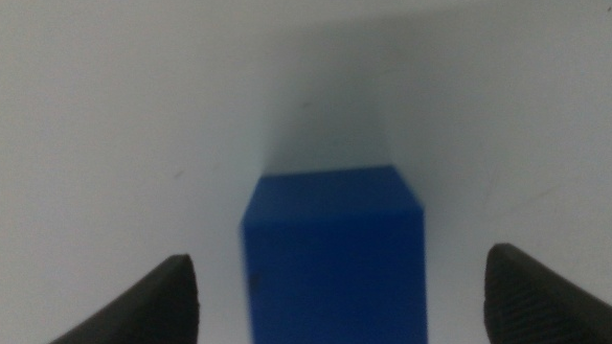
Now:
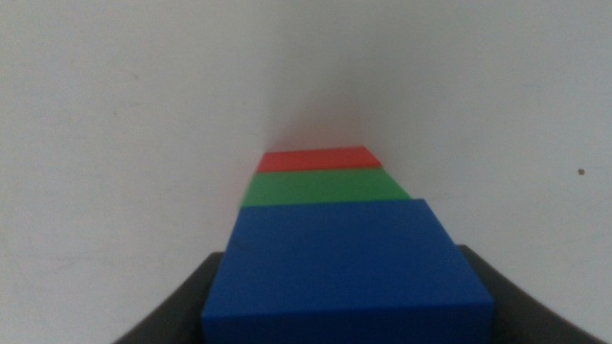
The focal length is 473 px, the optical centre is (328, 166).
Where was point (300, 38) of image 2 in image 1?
out of view
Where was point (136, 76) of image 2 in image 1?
out of view
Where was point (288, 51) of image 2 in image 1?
out of view
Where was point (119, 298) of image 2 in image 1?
out of view
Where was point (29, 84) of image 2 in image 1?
out of view
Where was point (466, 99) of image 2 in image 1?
out of view
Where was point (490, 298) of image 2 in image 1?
on the gripper
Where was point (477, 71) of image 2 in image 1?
out of view
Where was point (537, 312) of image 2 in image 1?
on the gripper
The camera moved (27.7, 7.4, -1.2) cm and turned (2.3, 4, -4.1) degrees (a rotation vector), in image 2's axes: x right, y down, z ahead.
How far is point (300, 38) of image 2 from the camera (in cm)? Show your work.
In image 1: out of view, so can't triangulate
Estimated depth ≈ 22.5 cm
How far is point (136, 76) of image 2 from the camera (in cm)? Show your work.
In image 1: out of view, so can't triangulate
Estimated depth ≈ 21.9 cm
